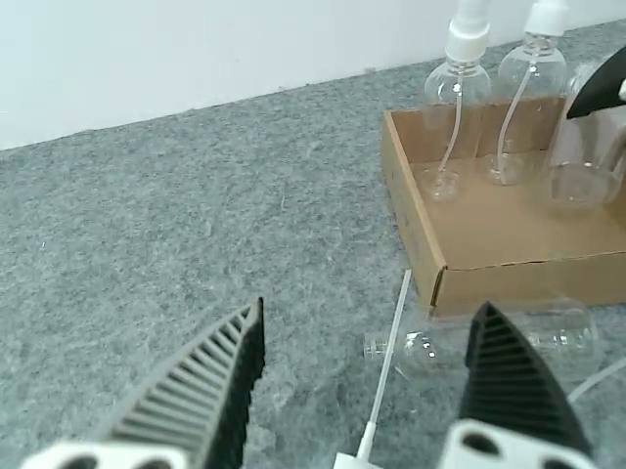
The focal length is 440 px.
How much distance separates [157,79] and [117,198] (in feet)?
0.534

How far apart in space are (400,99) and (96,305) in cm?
35.9

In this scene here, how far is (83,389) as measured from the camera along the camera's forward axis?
0.281 m

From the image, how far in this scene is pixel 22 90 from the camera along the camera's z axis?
1.519ft

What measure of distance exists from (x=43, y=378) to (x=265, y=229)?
184mm

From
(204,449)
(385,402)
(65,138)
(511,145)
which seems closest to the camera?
(204,449)

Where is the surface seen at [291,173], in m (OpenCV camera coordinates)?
(-0.019, -0.060, 0.409)

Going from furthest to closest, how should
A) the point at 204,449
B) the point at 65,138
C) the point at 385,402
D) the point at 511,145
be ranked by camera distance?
the point at 65,138
the point at 511,145
the point at 385,402
the point at 204,449

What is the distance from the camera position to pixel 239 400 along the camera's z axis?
98 millimetres

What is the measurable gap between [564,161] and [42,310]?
392mm

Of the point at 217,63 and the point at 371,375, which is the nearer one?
the point at 371,375

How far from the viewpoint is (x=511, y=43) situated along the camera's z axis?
562 mm

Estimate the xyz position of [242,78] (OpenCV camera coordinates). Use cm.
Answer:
(-8.1, -18.5, 51.1)

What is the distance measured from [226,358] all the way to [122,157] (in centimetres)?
40.2

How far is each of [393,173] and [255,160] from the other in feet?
0.488

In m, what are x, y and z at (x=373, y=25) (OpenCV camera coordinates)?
(0.069, -0.242, 0.505)

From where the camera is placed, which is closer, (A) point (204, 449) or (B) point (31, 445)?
(A) point (204, 449)

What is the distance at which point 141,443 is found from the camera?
0.078 metres

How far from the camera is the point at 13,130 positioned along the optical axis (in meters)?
0.487

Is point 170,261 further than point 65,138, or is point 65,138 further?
point 65,138

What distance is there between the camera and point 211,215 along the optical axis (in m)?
0.378

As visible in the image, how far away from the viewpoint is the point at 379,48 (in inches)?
20.68

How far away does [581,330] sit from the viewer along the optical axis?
0.262 m
